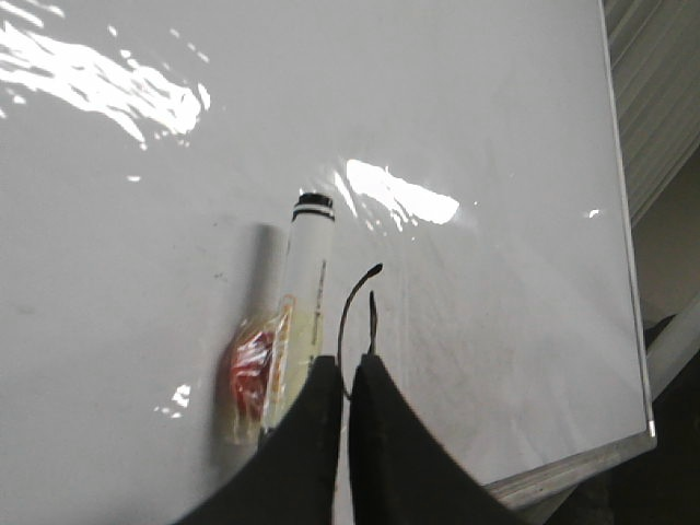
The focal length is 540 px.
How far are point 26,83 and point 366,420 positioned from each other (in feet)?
0.413

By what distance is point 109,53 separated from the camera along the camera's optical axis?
163 mm

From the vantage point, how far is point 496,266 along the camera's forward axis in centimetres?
35.7

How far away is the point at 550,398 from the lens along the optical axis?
1.319 feet

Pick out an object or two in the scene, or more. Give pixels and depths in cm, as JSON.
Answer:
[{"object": "marker", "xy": [307, 275], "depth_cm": 18.2}]

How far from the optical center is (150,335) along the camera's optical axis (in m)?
0.162

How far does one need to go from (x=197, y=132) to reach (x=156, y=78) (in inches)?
0.82

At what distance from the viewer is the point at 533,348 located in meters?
0.388

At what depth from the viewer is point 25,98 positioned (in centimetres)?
14.3

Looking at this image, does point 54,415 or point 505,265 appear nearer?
point 54,415

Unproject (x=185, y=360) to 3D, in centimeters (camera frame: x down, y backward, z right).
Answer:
(3.7, -16.9, -5.2)

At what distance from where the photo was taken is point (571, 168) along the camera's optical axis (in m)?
0.515

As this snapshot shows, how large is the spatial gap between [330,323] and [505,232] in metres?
0.197

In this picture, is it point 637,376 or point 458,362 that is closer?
point 458,362

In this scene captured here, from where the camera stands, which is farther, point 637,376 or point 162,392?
point 637,376

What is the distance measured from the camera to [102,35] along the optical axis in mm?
162

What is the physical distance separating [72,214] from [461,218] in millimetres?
228

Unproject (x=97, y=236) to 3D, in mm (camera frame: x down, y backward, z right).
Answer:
(-1, -153, -71)
